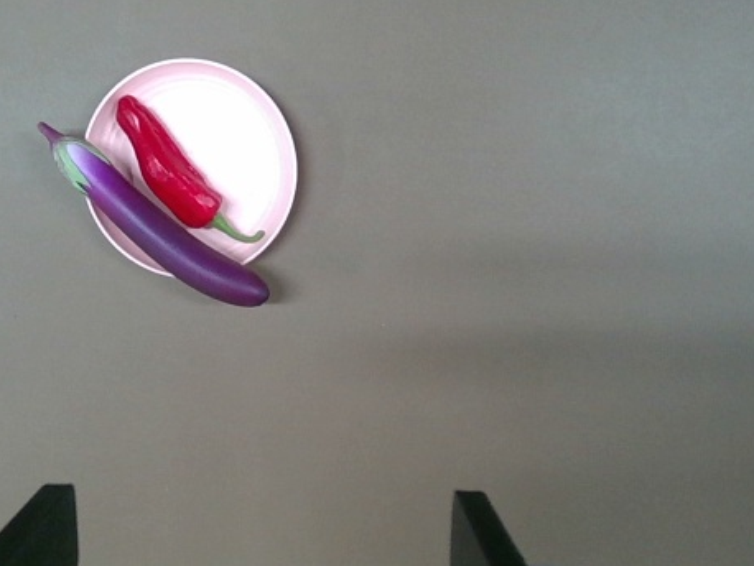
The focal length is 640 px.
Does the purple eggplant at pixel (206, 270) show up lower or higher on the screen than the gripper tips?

The purple eggplant at pixel (206, 270) is higher in the image.

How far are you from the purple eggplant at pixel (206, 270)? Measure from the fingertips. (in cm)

Distance is 40.7 cm.

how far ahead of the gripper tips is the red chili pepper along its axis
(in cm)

The red chili pepper is 41.2 cm ahead.

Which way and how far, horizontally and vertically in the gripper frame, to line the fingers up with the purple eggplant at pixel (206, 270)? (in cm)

Aligning the claw with the purple eggplant at pixel (206, 270) in the gripper's own frame takes 7.6 cm left and 4.2 cm up.

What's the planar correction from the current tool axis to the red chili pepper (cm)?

10.4 cm left and 11.9 cm up in the gripper frame.

